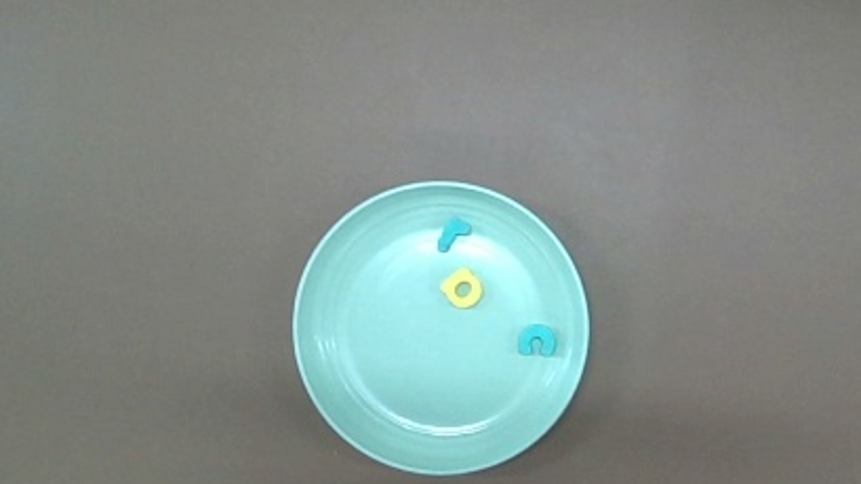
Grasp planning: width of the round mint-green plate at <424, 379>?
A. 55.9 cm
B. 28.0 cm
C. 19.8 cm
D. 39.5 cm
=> C. 19.8 cm
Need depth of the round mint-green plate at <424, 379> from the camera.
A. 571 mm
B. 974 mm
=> A. 571 mm
